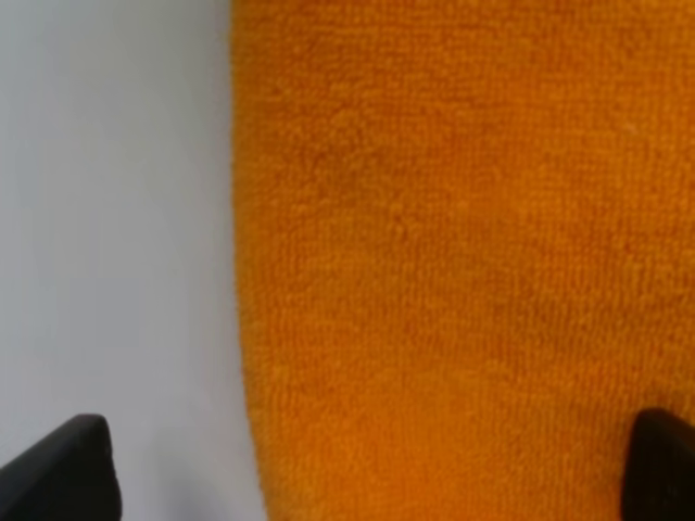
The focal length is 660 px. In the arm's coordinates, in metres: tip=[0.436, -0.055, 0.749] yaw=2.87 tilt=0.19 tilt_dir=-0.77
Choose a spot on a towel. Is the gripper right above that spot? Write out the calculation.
Towel: at (464, 173)
Where the gripper would land: (367, 406)
Error right in the image: about 0.015 m
Error up in the image: about 0.046 m
Image right, in the arm's axes = (cos(yaw), sin(yaw)) = (cos(2.87), sin(2.87)) = (-0.963, 0.268)
Image up, in the arm's axes = (-sin(yaw), cos(yaw)) = (-0.268, -0.963)
Move = error right * image right + error up * image up = 0.015 * (-0.963, 0.268) + 0.046 * (-0.268, -0.963) = (-0.027, -0.040) m
Goal = tip + move = (0.436, -0.055) + (-0.027, -0.040) = (0.409, -0.095) m
Distance to move = sqrt((-0.027)^2 + (-0.040)^2) = 0.048 m
Lined up (within 0.02 m)? 0.048 >= 0.02, so no
